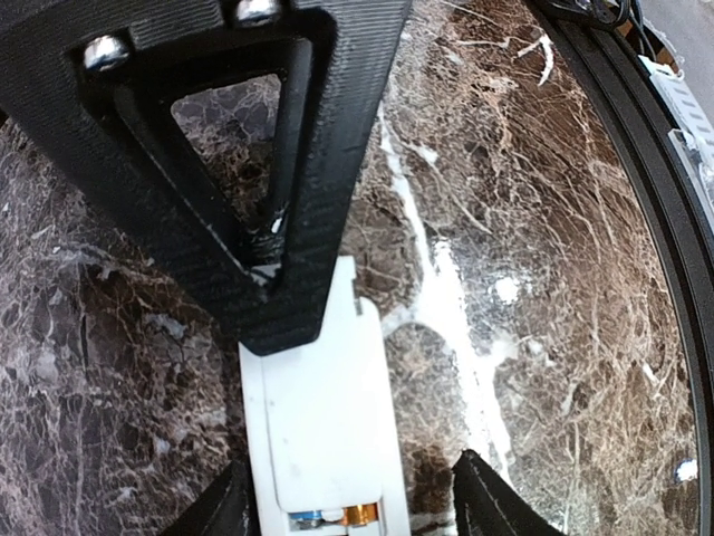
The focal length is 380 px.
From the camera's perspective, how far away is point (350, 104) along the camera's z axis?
5.4 cm

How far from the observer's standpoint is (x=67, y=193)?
4.83 inches

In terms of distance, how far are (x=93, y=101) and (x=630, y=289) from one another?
172 mm

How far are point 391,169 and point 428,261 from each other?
3.7 cm

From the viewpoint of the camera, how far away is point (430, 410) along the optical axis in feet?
0.35

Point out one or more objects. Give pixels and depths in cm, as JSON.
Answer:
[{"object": "batteries", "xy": [362, 515], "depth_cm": 7.7}]

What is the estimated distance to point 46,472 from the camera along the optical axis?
0.09m

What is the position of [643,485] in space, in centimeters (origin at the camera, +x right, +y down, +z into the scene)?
(11.0, 8.0, 9.7)

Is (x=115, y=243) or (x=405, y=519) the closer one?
(x=405, y=519)

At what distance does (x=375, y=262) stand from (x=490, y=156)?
0.215 ft

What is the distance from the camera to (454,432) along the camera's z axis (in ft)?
0.34

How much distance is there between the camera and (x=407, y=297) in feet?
0.38

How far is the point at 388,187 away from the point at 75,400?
12.9 centimetres

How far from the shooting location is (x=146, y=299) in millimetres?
111

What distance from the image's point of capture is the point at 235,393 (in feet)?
0.34

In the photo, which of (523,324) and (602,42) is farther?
(602,42)

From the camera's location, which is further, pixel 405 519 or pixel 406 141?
pixel 406 141

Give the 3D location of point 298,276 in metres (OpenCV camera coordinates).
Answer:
(-0.009, 0.001, 0.070)
